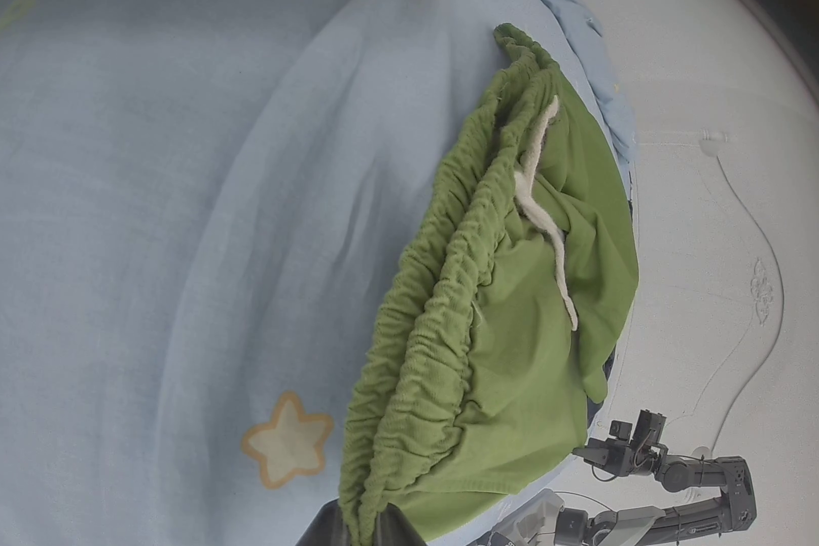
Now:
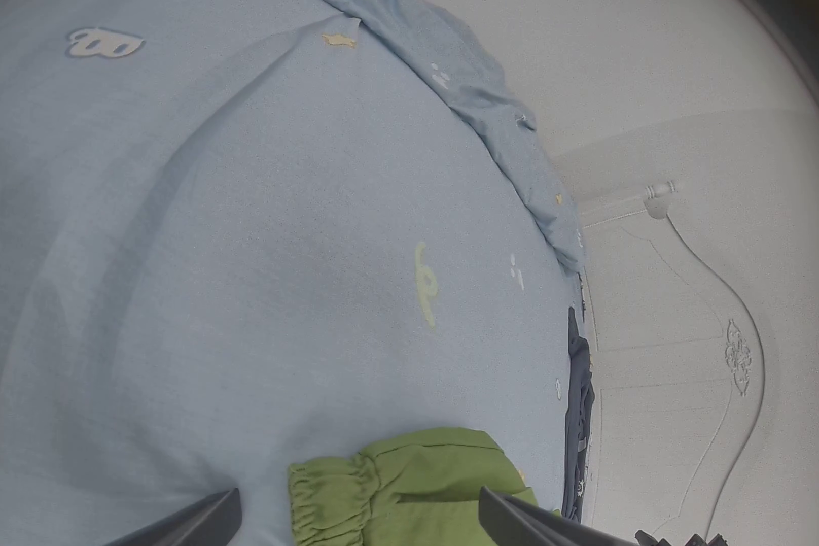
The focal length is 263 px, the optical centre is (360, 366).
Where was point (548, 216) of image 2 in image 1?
[606, 96]
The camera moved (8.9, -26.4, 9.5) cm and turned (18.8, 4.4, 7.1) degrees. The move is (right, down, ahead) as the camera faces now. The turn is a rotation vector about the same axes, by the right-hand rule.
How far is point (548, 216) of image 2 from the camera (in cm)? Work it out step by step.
In image 1: (606, 96)
Lens distortion: too large to triangulate
Depth by eye ≈ 42.3 cm
